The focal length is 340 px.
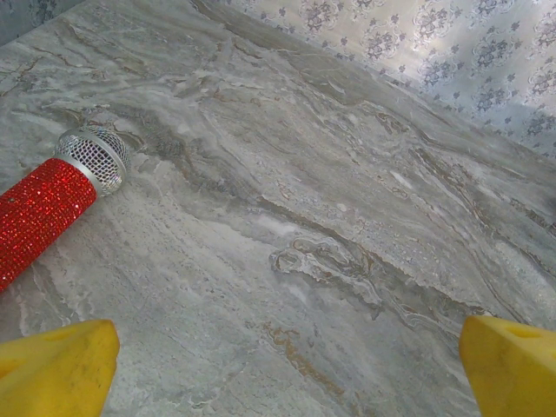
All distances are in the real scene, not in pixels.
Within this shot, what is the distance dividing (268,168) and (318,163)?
0.209ft

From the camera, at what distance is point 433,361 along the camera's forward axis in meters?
0.277

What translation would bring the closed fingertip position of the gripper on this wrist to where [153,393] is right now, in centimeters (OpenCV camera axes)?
(-7.6, 7.2, 10.3)

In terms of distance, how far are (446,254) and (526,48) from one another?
0.425m

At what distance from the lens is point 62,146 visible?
0.222m

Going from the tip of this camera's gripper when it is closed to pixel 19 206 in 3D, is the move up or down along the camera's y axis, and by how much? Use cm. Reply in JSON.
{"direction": "up", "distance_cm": 3.7}

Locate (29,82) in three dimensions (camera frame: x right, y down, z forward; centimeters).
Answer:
(-22.9, -11.5, 30.4)

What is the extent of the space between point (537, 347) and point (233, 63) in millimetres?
449

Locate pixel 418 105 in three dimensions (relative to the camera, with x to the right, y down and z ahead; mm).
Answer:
(229, -175, 572)

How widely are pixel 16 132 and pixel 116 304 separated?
16.9 centimetres

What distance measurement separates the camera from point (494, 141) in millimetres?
596

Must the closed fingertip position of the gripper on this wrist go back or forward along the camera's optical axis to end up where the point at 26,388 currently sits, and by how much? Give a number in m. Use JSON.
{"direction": "back", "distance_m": 0.030}

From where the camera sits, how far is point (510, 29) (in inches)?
21.08

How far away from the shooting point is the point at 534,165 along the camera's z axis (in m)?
0.594

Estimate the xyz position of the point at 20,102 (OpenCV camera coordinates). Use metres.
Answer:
(-0.223, -0.090, 0.287)

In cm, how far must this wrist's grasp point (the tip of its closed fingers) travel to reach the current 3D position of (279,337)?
16.1

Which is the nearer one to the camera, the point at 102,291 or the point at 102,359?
the point at 102,359

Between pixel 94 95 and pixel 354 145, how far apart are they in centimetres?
29.2

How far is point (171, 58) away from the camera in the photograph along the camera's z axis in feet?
1.320

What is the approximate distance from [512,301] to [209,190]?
1.085 ft

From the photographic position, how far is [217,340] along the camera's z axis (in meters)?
0.227

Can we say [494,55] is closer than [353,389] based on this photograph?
No

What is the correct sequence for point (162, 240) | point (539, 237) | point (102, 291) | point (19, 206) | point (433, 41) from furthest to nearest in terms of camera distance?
point (433, 41) > point (539, 237) > point (162, 240) > point (102, 291) > point (19, 206)

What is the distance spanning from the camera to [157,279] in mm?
238

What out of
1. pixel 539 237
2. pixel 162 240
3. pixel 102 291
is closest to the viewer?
pixel 102 291

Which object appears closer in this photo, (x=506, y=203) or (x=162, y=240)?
(x=162, y=240)

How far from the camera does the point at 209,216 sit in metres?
0.285
